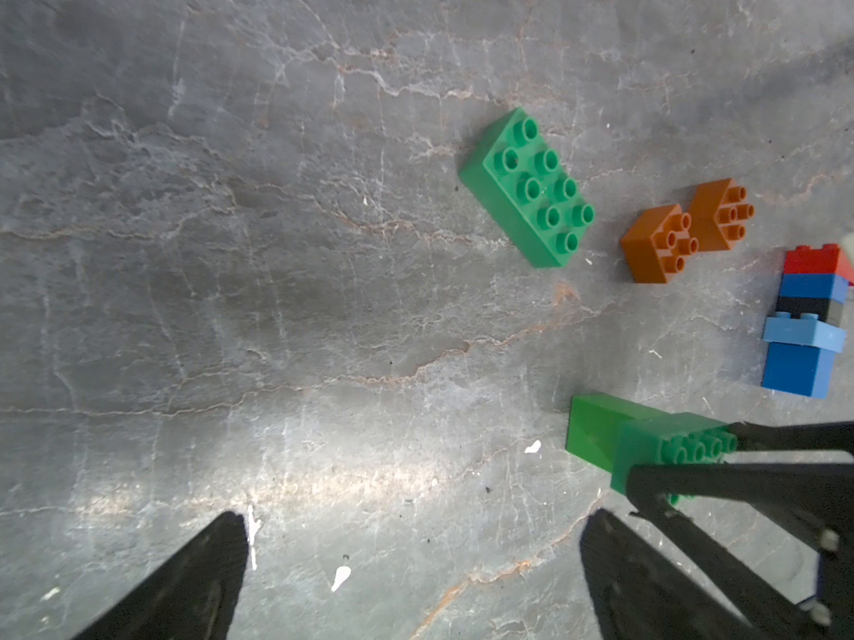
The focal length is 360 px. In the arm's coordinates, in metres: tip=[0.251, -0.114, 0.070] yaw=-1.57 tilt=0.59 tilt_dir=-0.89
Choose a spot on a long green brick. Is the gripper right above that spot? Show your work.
Long green brick: at (513, 174)
Where the gripper would land: (342, 435)
Error right in the image ≈ 0.071 m
Error up in the image ≈ 0.103 m
Image right, in the arm's axes = (cos(yaw), sin(yaw)) = (cos(-1.57), sin(-1.57)) = (0.001, -1.000)
Image up, in the arm's axes = (-sin(yaw), cos(yaw)) = (1.000, 0.001)
Move = error right × image right + error up × image up = 0.071 × (0.001, -1.000) + 0.103 × (1.000, 0.001) = (0.103, -0.071) m
Target = tip + move = (0.251, -0.114) + (0.103, -0.071) = (0.354, -0.185) m
Length of the move = √(0.103² + (-0.071)²) = 0.125 m
Lined up (within 0.02 m)? 0.125 ≥ 0.02, so no
